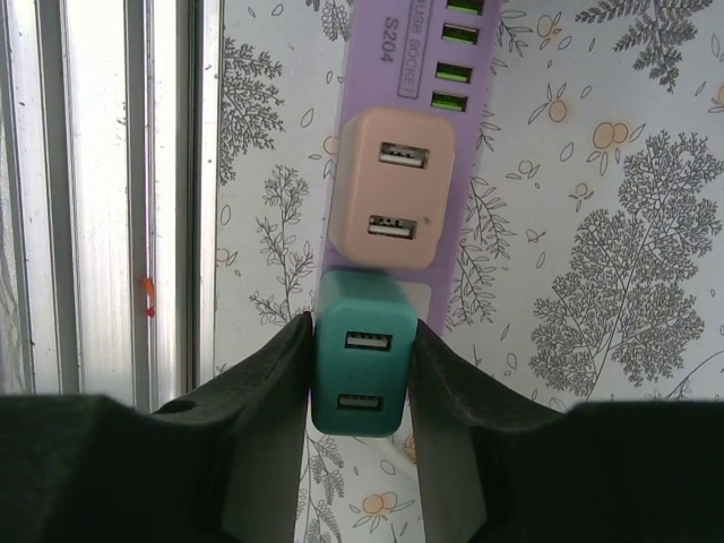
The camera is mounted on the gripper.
**Question:** How big is the depth gap between the spot at pixel (308, 97) and the spot at pixel (463, 447), in inches? Number only.
**Answer:** 4.5

**Question:** How far apart, point to point, are the spot at pixel (355, 322) and the spot at pixel (257, 296), in inches? Number only.
**Answer:** 3.3

**Question:** Of the spot at pixel (281, 454) and the spot at pixel (257, 296), is the latter farther from the camera?
**Answer:** yes

**Question:** Report the depth value at the spot at pixel (560, 59). (Unit: inches) Number only.
**Answer:** 7.2

**Question:** how far away is the spot at pixel (454, 184) from the camera in this shot
(Unit: inches) Number only.
**Answer:** 6.2

